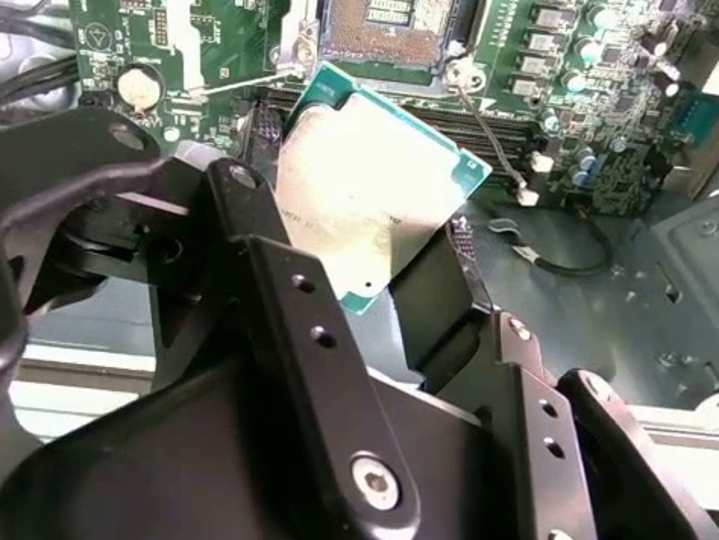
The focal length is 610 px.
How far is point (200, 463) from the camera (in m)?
0.067
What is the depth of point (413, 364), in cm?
14.4
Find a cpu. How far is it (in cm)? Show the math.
Location: (379, 193)
Edges: (281, 146), (425, 242)
Size in pixels = sqrt((425 - 281)^2 + (242 - 146)^2) = 173 px
True size: about 4.4 cm
Distance = focal length * true size / size in pixels = 610 * 4.4 / 173 = 15.5 cm
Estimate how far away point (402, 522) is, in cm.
6.6
